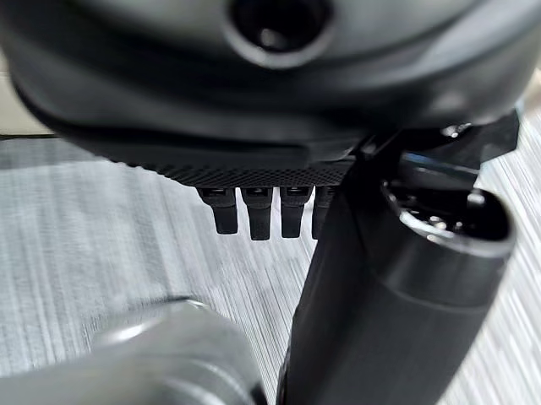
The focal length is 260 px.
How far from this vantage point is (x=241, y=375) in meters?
0.205

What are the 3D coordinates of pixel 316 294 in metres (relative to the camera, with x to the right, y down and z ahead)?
(0.010, 0.023, 0.072)

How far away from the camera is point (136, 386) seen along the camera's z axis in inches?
7.04

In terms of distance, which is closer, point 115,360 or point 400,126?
point 400,126

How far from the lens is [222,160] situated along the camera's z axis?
0.065 meters

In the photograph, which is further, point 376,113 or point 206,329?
point 206,329

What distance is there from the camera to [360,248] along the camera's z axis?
59mm

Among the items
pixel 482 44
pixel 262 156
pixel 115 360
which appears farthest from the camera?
pixel 115 360

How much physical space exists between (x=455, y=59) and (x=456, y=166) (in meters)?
0.022

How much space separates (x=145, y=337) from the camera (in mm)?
197

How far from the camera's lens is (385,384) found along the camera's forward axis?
6.7 centimetres

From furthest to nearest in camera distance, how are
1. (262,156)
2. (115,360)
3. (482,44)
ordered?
(115,360), (262,156), (482,44)

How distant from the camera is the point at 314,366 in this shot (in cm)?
7.3

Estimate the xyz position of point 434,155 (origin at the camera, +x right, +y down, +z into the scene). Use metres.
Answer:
(0.033, -0.012, 0.056)

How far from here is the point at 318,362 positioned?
72 millimetres

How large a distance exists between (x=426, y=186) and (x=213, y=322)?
8.18 inches

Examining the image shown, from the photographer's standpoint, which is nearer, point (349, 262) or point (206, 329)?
point (349, 262)

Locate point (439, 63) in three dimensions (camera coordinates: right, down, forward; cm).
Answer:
(2.8, -2.6, 4.5)

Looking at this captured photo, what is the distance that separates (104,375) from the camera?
0.181 m

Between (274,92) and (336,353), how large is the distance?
6.4 centimetres

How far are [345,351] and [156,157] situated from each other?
6.8cm

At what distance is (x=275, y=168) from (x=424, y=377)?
6.6 centimetres

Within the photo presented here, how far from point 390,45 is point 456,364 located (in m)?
0.074
